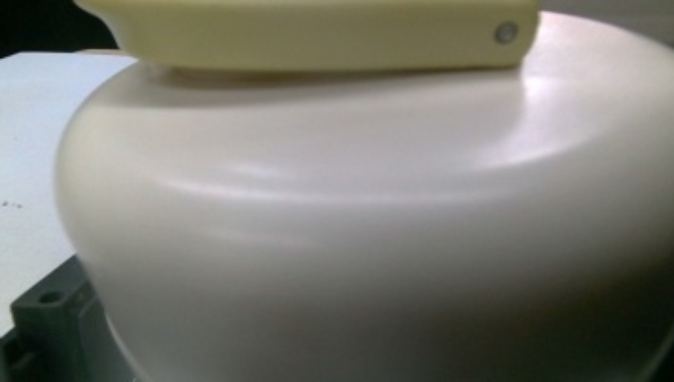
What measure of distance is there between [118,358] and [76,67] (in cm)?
57.0

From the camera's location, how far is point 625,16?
128.8cm

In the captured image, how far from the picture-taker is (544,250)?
0.049 metres

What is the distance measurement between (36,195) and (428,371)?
28.8 cm

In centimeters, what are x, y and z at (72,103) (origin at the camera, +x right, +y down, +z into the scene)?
(-26.6, -8.9, 40.6)

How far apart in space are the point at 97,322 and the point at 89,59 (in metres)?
0.595

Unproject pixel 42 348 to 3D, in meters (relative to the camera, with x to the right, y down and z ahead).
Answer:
(-0.044, 0.024, 0.059)

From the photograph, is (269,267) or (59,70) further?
(59,70)

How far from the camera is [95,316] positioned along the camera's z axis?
2.51 inches

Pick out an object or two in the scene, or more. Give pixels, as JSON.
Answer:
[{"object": "lid", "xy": [315, 31]}]

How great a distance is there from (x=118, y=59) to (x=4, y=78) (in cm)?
13.3

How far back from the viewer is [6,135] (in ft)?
1.125

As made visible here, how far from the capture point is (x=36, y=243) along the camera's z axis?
8.44 inches

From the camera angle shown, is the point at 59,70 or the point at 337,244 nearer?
the point at 337,244

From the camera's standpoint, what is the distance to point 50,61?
1.808 ft

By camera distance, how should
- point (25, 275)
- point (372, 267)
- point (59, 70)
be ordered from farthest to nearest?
point (59, 70) > point (25, 275) > point (372, 267)

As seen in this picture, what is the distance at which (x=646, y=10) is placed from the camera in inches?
49.71

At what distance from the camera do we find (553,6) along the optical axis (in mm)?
1348
